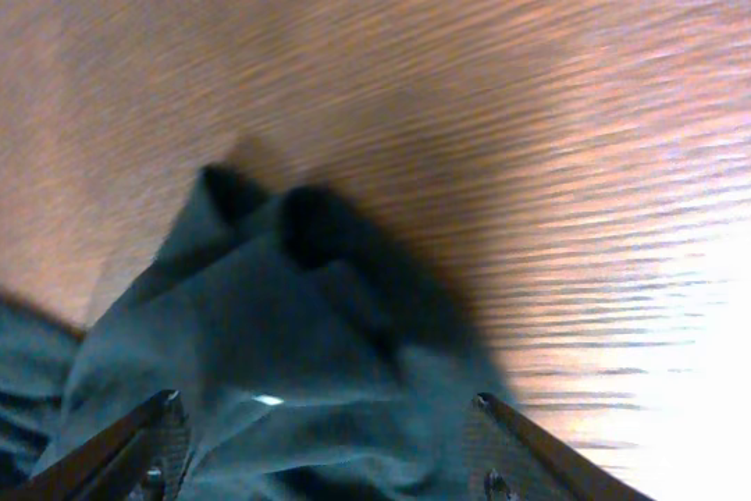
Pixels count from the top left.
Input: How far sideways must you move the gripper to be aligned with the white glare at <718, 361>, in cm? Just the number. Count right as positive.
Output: 7.9
